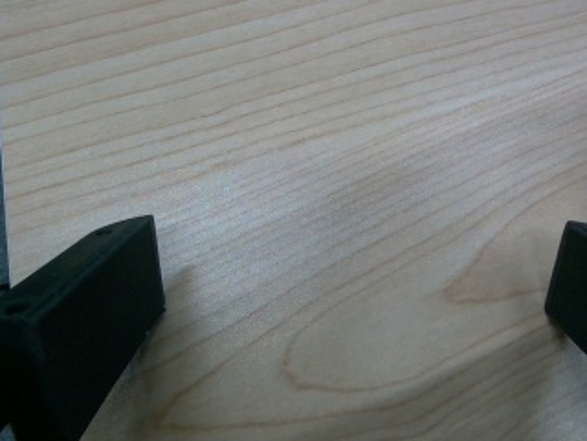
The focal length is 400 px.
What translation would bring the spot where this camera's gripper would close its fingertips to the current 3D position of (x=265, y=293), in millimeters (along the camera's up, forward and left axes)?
(-13, 0, 24)

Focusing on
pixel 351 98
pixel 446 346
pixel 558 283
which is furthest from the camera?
pixel 351 98

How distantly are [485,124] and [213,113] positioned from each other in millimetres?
87

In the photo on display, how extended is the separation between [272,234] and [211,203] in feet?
0.069

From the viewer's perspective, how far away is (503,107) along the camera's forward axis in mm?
127

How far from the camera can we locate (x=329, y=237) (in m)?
0.117

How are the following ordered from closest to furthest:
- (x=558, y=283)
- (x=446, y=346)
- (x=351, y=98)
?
(x=558, y=283) < (x=446, y=346) < (x=351, y=98)

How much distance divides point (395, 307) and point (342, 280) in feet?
0.055

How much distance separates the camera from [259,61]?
0.443 ft

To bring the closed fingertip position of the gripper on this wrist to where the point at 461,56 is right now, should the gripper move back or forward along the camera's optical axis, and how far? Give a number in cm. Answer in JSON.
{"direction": "forward", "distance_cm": 2.0}

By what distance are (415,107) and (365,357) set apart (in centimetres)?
7.9

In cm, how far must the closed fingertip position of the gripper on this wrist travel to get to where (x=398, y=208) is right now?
2.1

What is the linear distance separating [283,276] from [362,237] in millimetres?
26

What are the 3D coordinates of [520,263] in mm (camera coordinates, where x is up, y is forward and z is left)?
(-13, 114, -67)

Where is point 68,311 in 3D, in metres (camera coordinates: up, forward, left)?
(-0.014, 0.064, 0.035)

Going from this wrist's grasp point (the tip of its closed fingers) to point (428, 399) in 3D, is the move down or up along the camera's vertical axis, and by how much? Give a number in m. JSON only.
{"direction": "down", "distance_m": 0.039}

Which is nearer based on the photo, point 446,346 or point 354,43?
point 446,346

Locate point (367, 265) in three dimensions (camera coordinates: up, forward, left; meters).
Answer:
(-0.013, 0.115, -0.022)

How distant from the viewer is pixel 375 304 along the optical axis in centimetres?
11.1

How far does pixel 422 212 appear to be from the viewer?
120mm

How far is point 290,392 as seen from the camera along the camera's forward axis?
10.4 centimetres

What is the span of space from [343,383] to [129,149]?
92 millimetres

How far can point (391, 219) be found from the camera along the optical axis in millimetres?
119

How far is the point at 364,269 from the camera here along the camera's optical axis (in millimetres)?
114

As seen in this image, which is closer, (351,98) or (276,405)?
(276,405)

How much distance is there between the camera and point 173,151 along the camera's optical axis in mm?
122

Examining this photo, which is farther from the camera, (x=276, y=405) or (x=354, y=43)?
(x=354, y=43)
